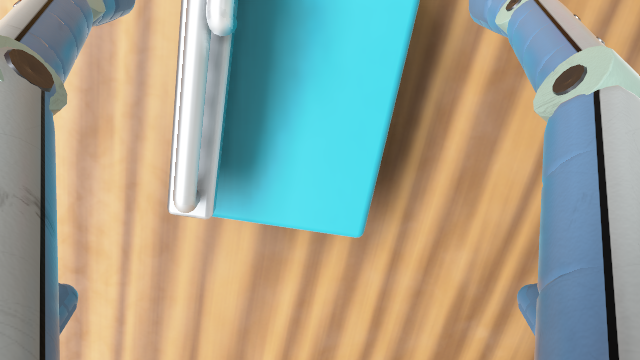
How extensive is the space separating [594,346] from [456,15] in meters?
0.422

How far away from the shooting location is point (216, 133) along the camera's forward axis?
0.327 m

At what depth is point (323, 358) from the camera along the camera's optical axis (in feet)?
1.820

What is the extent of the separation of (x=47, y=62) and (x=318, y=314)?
0.492 meters

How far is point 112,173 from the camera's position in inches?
18.13

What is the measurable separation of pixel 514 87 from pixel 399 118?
11.6 centimetres

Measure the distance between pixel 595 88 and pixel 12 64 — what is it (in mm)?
84

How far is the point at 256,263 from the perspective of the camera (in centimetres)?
50.4

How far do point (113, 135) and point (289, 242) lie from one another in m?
0.211

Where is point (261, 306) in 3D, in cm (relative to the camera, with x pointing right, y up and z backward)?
(-6.8, -14.7, -52.4)

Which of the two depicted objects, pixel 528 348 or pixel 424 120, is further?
pixel 528 348

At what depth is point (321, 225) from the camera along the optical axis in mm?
406

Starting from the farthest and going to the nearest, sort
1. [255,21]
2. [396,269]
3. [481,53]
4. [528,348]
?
1. [528,348]
2. [396,269]
3. [481,53]
4. [255,21]

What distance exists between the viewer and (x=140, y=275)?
504mm

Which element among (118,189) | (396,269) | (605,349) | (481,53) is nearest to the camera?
(605,349)

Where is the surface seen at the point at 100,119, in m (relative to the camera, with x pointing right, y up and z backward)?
(-0.215, 0.059, -0.440)

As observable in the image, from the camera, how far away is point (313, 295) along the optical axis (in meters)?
0.521

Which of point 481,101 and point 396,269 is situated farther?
point 396,269

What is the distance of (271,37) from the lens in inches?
13.65

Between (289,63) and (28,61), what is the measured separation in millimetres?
296

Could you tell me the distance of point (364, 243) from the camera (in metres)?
0.499

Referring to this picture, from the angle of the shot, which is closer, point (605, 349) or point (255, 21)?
point (605, 349)

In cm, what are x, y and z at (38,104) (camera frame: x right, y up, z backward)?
(-4.0, 1.1, -6.5)
